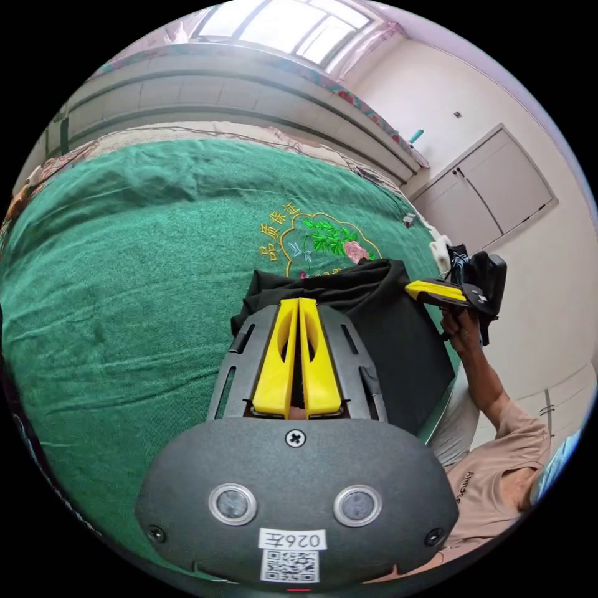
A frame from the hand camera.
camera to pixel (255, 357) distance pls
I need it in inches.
roughly 3 in
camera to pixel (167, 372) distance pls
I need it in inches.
roughly 5 in
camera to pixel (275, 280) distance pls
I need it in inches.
roughly 9 in
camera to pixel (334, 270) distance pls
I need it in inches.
roughly 12 in
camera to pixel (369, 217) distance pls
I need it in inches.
roughly 18 in
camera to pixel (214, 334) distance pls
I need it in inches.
roughly 7 in
